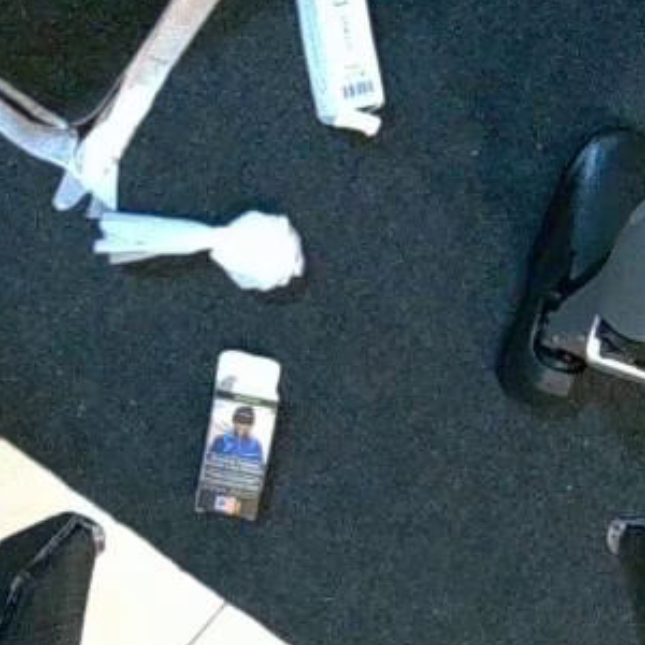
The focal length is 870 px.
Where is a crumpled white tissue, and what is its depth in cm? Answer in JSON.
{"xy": [228, 246], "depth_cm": 60.1}
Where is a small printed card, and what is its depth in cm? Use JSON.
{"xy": [237, 435], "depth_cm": 65.0}
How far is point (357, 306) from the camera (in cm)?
63.6
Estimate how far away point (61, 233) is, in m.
0.62
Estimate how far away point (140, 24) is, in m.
0.57
